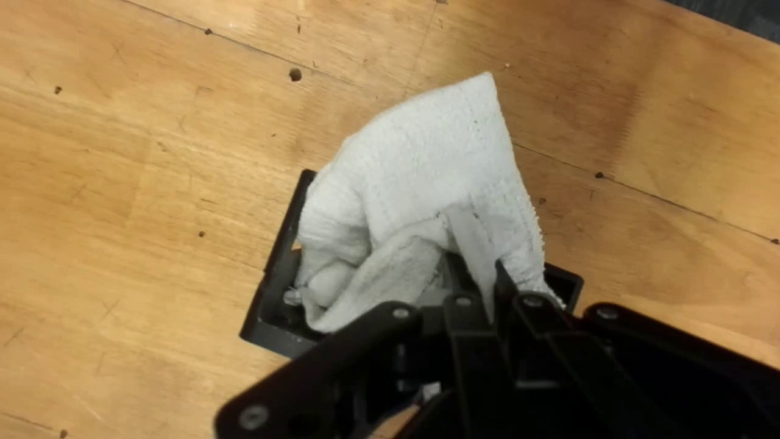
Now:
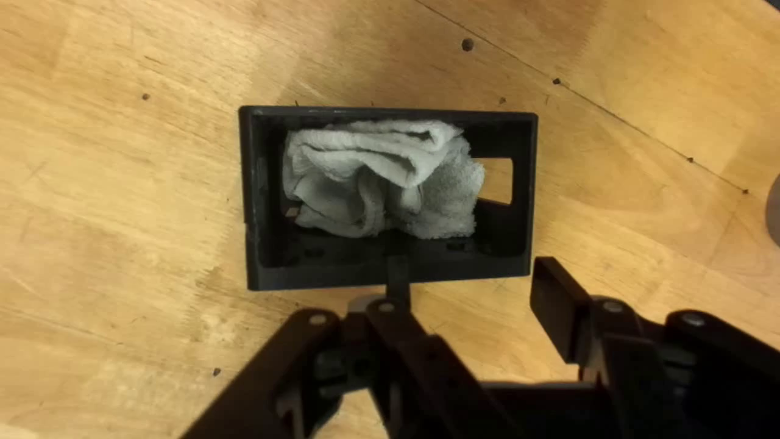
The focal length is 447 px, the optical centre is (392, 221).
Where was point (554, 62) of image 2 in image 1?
[593, 156]
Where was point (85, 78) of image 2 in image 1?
[152, 224]
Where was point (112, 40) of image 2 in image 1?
[174, 189]
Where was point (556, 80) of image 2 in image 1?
[598, 174]
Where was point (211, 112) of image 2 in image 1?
[258, 242]
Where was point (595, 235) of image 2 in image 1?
hidden
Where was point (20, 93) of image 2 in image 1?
[100, 242]
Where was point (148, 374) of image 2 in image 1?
out of view
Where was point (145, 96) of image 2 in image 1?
[201, 234]
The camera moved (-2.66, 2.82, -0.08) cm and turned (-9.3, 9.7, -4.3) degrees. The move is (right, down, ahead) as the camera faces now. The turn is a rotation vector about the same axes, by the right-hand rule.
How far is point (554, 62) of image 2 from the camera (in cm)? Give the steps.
In image 1: (593, 156)
Lens distortion: small
With the camera's turn undone = (593, 156) rotated by (9.3, -9.7, 4.3) degrees = (519, 98)
Disparity in y = 98 - 62 = 36 px
Pixels from centre = 98 - 221 = -123 px
Depth = (focal length × move down - pixels from centre × move ahead) / disparity = (447 × 2.82 - (-123) × (-0.08)) / 36 = (1260.54 - 9.84) / 36 = 1250.7 / 36 = 34.7 cm
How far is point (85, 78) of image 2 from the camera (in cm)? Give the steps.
In image 1: (152, 224)
Lens distortion: small
With the camera's turn undone = (152, 224) rotated by (9.3, -9.7, 4.3) degrees = (42, 123)
Disparity in y = 123 - 78 = 45 px
Pixels from centre = 123 - 221 = -98 px
Depth = (focal length × move down - pixels from centre × move ahead) / disparity = (447 × 2.82 - (-98) × (-0.08)) / 45 = (1260.54 - 7.84) / 45 = 1252.7 / 45 = 27.8 cm
